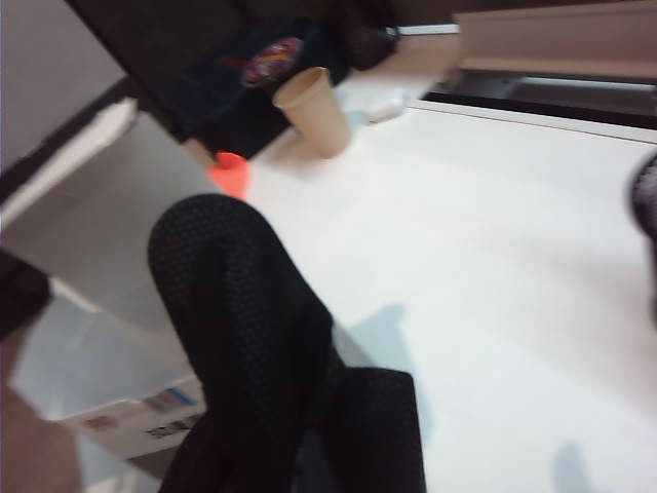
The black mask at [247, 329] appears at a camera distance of 78 mm.
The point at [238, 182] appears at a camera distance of 696 mm.
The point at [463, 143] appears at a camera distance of 498 mm.
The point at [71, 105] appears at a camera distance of 2280 mm.
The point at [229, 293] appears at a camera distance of 77 mm.
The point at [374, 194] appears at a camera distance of 517 mm.
